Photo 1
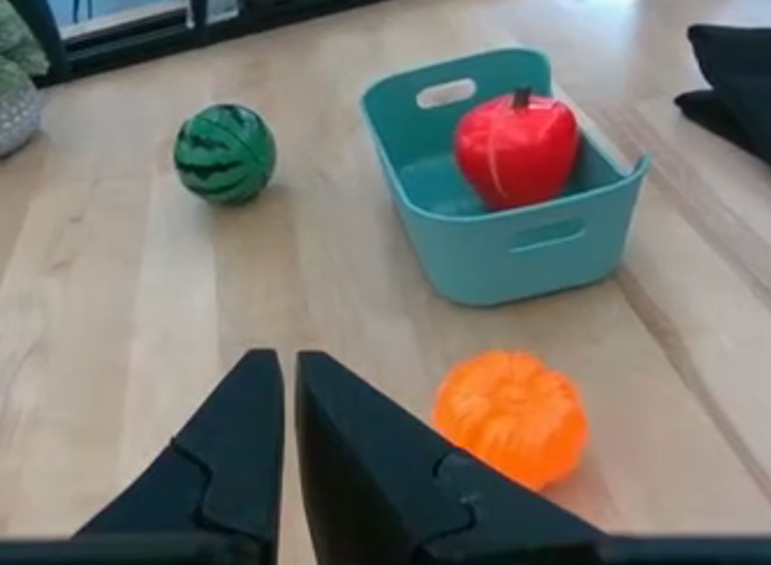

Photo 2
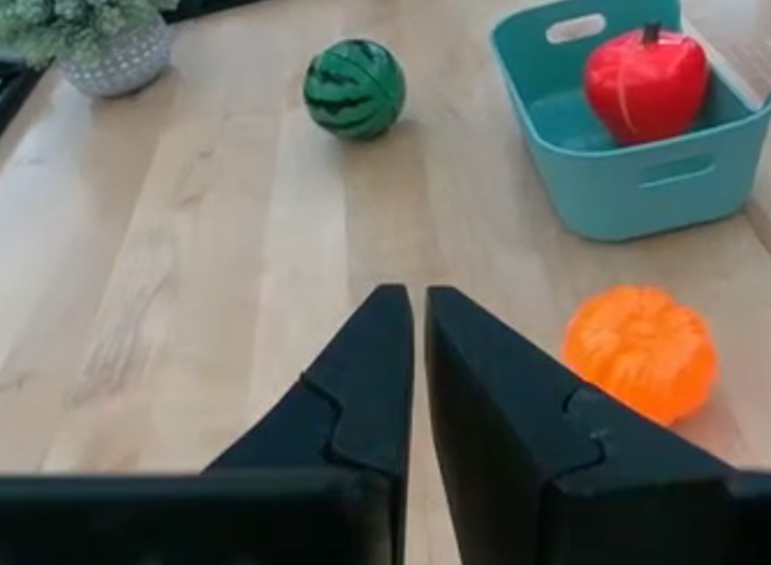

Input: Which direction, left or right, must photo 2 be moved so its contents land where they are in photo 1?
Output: left
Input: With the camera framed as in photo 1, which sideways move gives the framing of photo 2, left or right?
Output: left
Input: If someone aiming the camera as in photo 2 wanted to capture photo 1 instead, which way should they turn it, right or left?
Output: right
